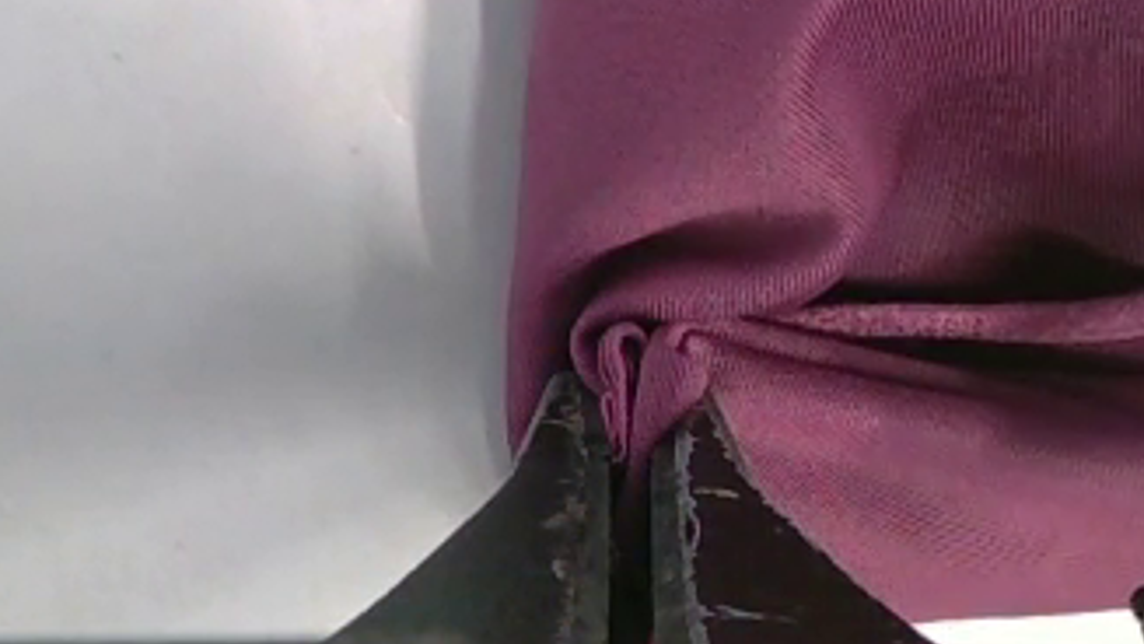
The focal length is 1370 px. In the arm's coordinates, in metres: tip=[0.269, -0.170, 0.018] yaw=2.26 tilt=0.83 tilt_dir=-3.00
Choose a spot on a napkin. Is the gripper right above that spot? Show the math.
Napkin: at (921, 26)
Where the gripper would land: (582, 378)
Error right in the image ~ 0.034 m
Error up in the image ~ 0.041 m
Image right, in the arm's axes = (cos(yaw), sin(yaw)) = (cos(2.26), sin(2.26)) = (-0.636, 0.772)
Image up, in the arm's axes = (-sin(yaw), cos(yaw)) = (-0.772, -0.636)
Move = error right * image right + error up * image up = 0.034 * (-0.636, 0.772) + 0.041 * (-0.772, -0.636) = (-0.053, 0.000) m
Target = tip + move = (0.269, -0.170) + (-0.053, 0.000) = (0.216, -0.170) m
Length of the move = sqrt((-0.053)**2 + 0.000**2) = 0.053 m
Lined up (within 0.02 m)? 0.053 >= 0.02, so no
